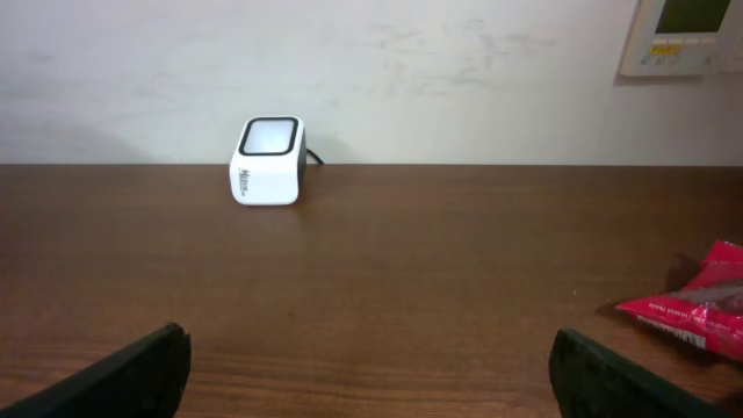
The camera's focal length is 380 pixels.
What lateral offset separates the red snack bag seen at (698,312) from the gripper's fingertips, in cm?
right by 24.0 centimeters
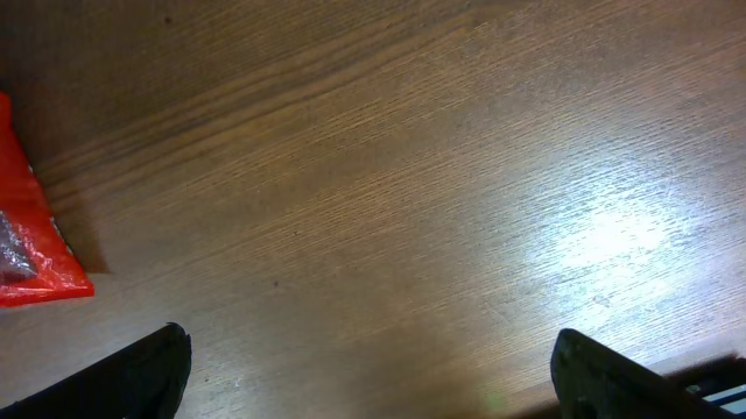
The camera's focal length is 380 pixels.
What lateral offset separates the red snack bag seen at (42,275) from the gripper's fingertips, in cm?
left by 24.2 centimeters
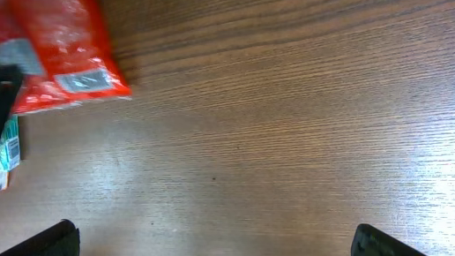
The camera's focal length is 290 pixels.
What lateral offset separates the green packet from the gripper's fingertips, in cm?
left by 24.7 centimeters
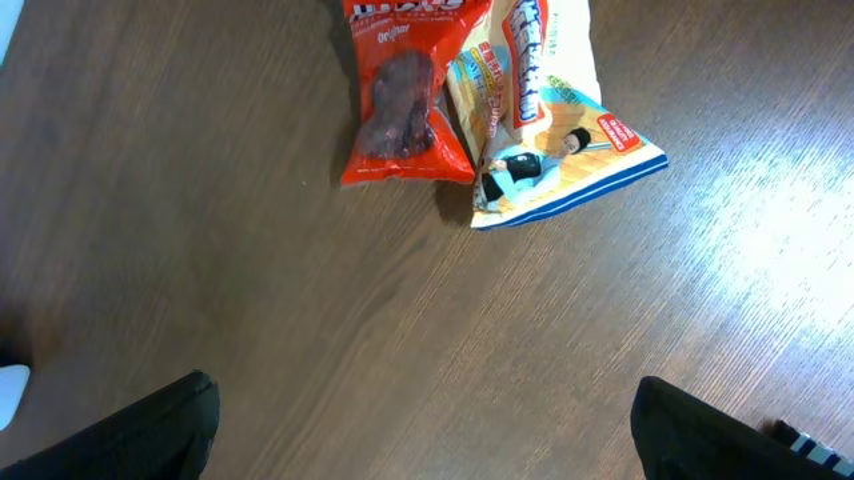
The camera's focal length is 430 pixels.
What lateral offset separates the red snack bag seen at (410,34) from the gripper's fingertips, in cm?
left by 1.0 centimeters
